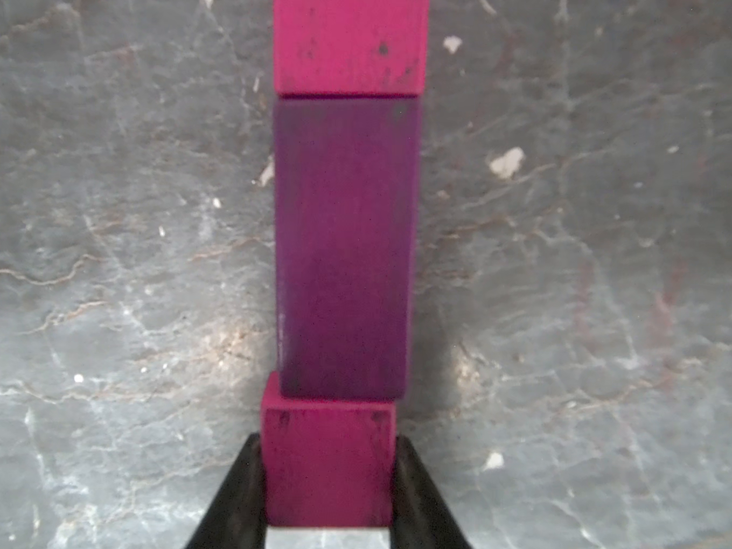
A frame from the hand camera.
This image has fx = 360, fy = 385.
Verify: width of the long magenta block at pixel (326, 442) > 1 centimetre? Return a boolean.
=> true
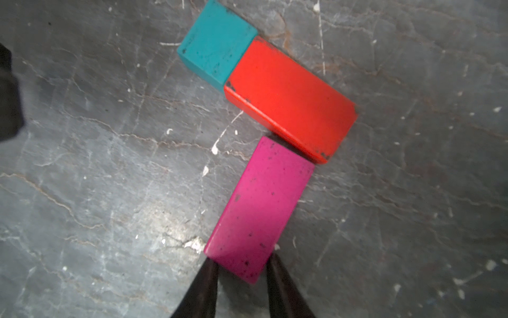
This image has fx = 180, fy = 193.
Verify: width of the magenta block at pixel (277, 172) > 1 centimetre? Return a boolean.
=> true
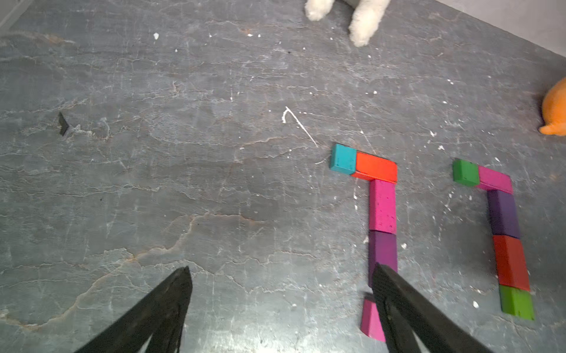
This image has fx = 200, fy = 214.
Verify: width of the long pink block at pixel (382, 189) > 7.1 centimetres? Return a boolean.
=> false
